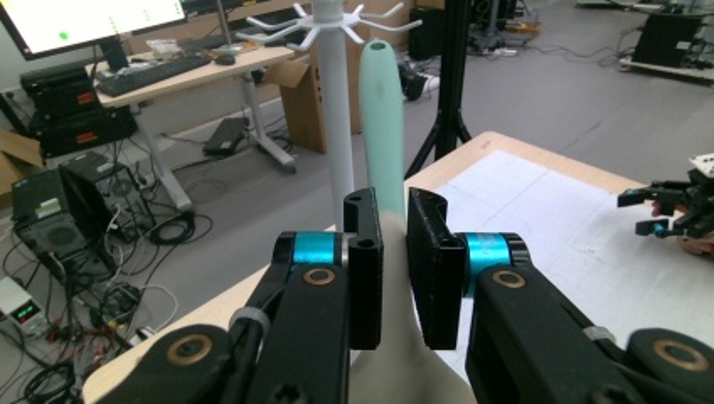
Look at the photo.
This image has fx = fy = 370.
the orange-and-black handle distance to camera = Not in view.
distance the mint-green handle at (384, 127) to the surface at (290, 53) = 1.67 m.
